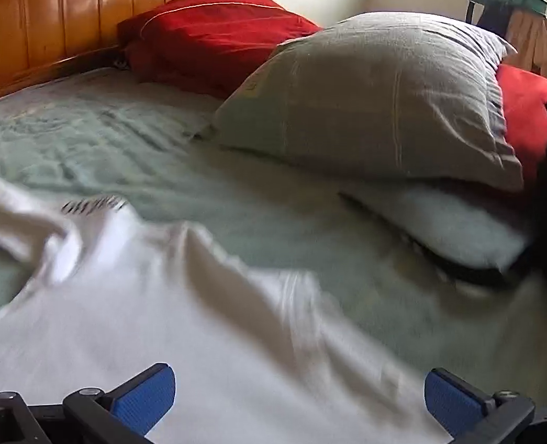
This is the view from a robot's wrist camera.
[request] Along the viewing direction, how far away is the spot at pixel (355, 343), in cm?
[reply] The camera is 25.9 cm from the spot at pixel (355, 343).
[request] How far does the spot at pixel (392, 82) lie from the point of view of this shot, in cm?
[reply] It's roughly 46.2 cm from the lens.
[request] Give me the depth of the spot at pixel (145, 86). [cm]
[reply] Maybe 87.7 cm.
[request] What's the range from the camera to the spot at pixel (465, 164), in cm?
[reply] Maybe 39.7 cm.
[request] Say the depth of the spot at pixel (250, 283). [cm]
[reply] It's about 28.8 cm away.
